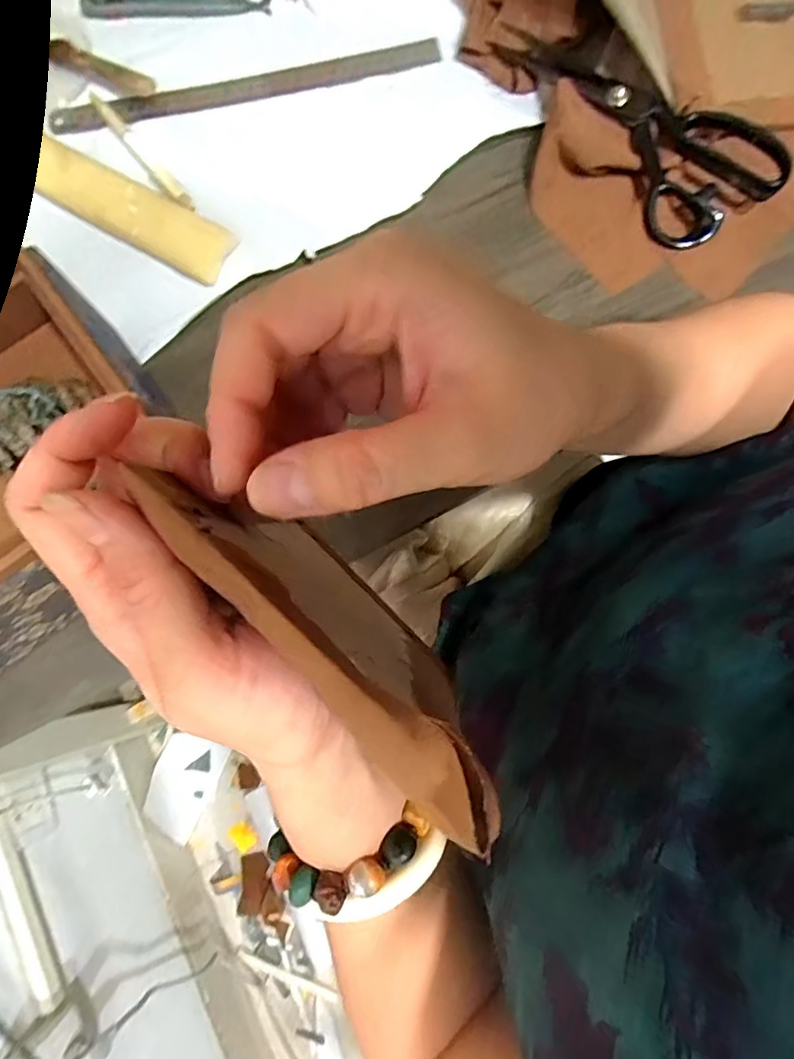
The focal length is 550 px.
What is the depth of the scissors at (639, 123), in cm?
42.0
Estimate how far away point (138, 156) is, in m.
0.43
